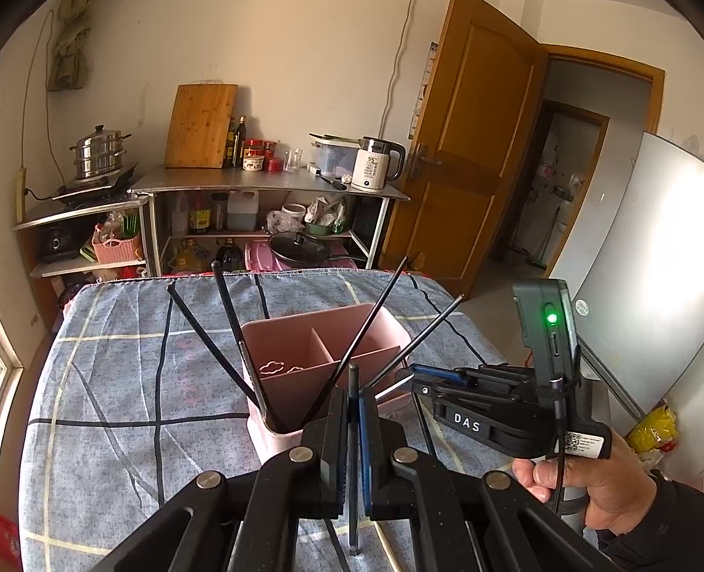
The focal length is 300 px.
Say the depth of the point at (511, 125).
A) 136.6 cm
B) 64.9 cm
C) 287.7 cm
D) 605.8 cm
A
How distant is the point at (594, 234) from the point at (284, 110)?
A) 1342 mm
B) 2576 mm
B
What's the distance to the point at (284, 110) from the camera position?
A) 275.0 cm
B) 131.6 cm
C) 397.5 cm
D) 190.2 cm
B
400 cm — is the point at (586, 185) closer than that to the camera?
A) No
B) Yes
B
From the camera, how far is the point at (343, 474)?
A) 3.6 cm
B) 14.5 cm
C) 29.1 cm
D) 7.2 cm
D
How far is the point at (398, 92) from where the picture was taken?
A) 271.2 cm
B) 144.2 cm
B
